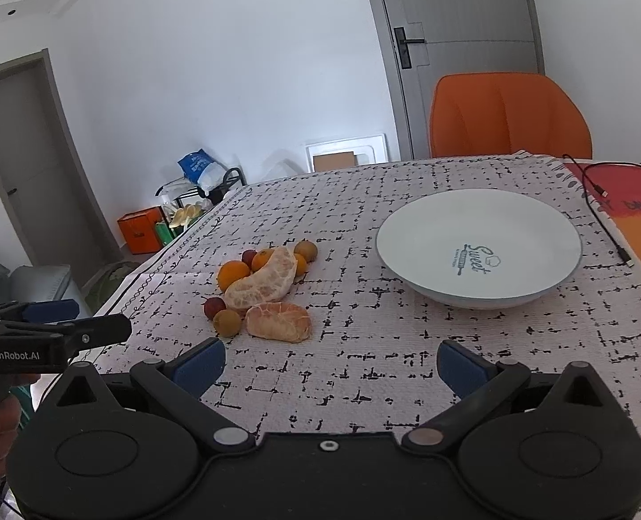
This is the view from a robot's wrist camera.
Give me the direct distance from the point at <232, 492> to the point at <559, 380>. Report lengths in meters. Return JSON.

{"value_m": 0.080}

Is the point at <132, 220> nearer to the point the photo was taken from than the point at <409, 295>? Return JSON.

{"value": false}

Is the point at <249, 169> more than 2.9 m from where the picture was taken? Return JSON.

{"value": false}

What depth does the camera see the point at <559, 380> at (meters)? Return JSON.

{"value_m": 0.066}

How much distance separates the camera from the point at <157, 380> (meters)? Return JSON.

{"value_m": 0.075}

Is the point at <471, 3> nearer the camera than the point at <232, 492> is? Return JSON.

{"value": false}

